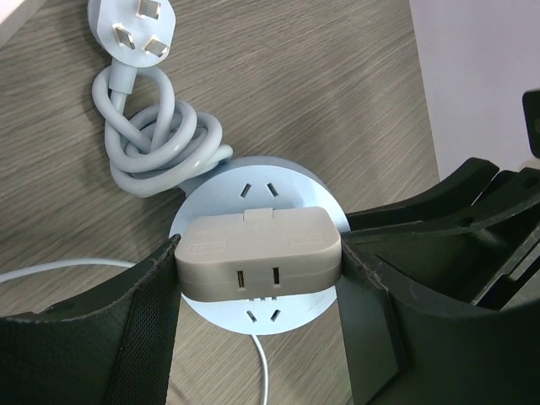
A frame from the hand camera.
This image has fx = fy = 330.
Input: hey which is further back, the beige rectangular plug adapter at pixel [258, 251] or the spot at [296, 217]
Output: the spot at [296, 217]
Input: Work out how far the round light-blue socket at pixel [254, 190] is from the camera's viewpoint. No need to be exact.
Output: roughly 17 centimeters
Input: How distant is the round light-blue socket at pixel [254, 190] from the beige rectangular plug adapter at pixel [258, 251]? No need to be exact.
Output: roughly 5 centimeters
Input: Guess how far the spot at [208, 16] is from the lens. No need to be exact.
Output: roughly 20 centimeters
